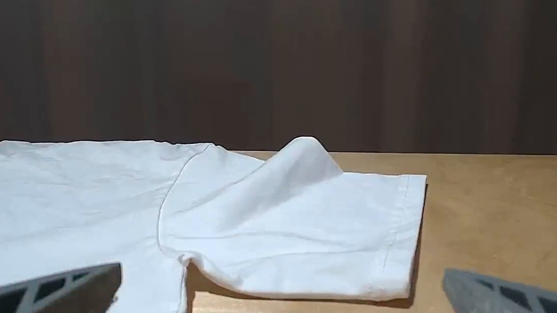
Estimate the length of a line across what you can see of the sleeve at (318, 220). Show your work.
Actual size ≈ 17.5 cm
Endpoints: (163, 201), (418, 233)
Apparent size = √((418 − 163)² + (233 − 201)²) = 257 px
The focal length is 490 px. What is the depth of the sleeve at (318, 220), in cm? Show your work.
Depth = focal length × actual size / apparent size = 490 × 17.5 / 257 = 33.4 cm
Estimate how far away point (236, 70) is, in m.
1.03
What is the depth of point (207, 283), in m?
0.27
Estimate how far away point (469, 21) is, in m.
0.96
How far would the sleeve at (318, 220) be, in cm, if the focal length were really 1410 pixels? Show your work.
Depth = focal length × actual size / apparent size = 1410 × 17.5 / 257 = 96.0 cm
